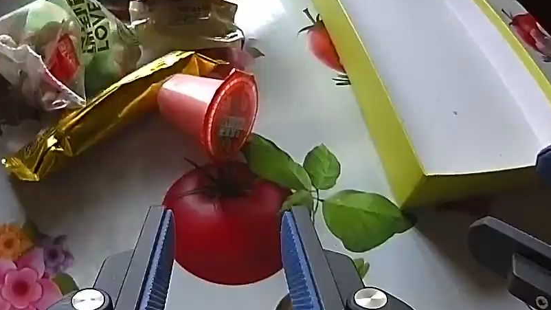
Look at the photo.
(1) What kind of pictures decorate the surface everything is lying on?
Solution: Tomatoes, leaves and flowers
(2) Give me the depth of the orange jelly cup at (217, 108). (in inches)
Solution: Somewhere near 7.7 inches.
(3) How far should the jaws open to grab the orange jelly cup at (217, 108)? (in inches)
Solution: That'd be about 1.9 inches.
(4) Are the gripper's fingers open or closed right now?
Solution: Open
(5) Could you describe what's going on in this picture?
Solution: A gripper with two blue-lined fingers reaches over a pale surface printed with tomatoes, leaves and flowers. A small red cup lies on its side near a shiny gold wrapper, with other packaging at the upper left. An open yellow-green box with a white interior sits on the right.
